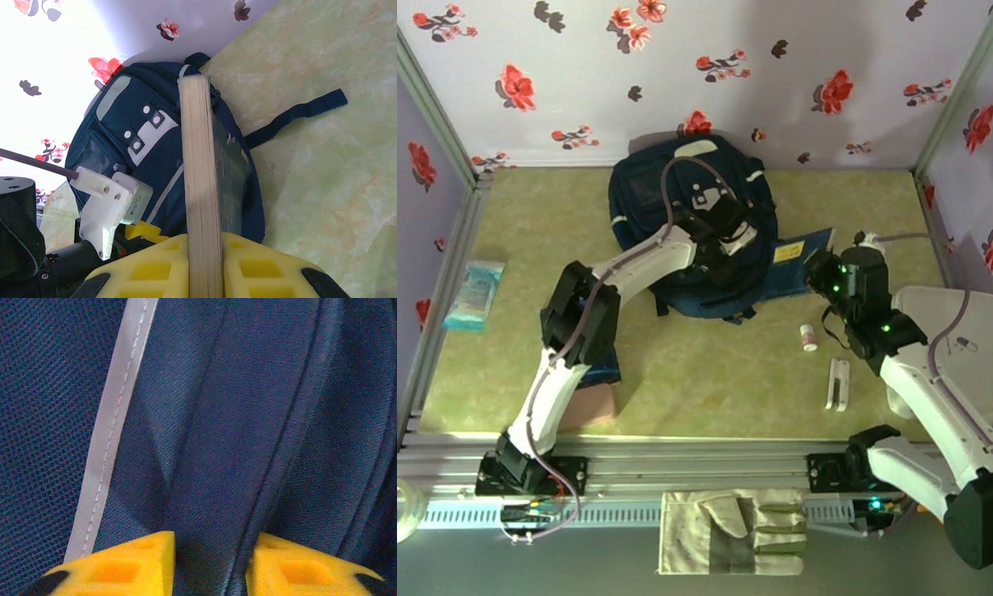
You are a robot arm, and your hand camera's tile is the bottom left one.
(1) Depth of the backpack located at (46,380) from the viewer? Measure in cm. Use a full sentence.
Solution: The backpack located at (46,380) appears at a camera distance of 9.9 centimetres.
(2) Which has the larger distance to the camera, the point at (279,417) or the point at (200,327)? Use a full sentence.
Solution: Of the pair the point at (279,417) and the point at (200,327), the one farther out is the point at (200,327).
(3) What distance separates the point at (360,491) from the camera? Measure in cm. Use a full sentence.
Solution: The point at (360,491) is at a depth of 9.4 centimetres.
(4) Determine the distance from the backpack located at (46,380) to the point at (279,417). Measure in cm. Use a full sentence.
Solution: The estimated distance from the point at (279,417) to the backpack located at (46,380) is 8.3 centimetres.
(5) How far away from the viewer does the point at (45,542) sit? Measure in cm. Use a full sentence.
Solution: In this image, the depth of the point at (45,542) is roughly 10.5 centimetres.
